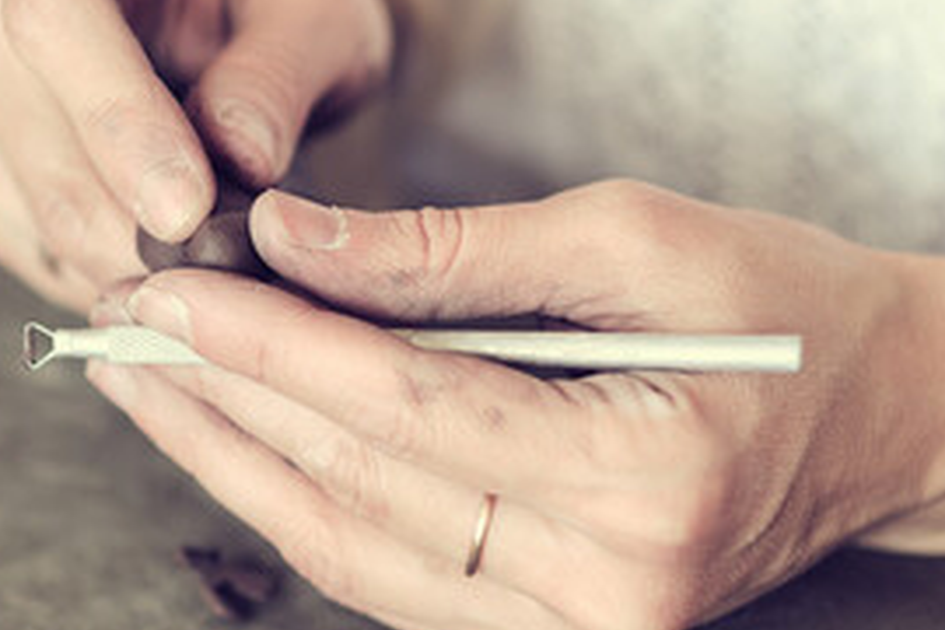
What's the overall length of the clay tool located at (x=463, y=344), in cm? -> 15.0 centimetres
